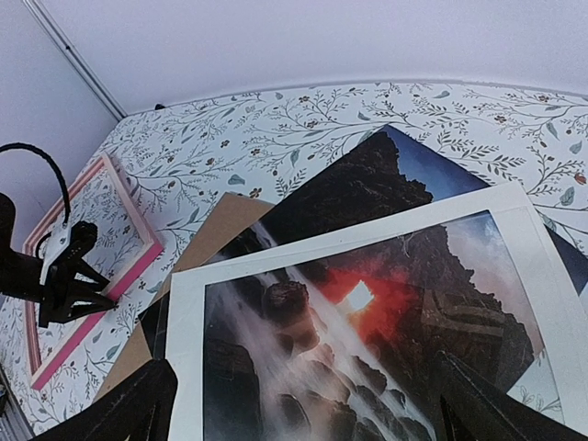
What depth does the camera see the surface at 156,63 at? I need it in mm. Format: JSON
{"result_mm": 602}
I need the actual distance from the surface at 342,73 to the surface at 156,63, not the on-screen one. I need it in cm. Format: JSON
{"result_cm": 42.4}
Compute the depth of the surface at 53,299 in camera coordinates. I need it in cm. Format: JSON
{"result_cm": 28.1}
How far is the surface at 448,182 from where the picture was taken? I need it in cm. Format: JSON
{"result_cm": 30.0}
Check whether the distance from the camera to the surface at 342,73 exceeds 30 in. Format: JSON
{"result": false}
